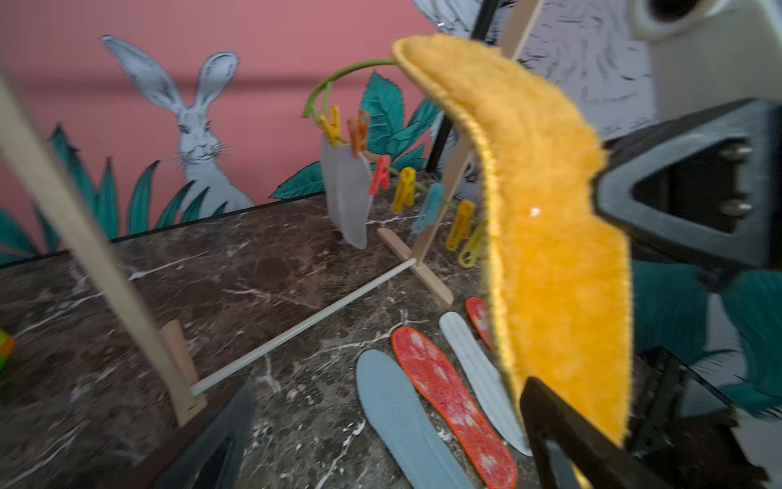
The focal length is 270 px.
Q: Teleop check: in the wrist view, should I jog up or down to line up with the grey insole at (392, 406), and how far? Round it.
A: Down by 29 cm.
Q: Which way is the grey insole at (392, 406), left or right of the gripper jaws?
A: Right.
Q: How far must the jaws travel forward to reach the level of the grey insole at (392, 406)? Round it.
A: Approximately 19 cm.
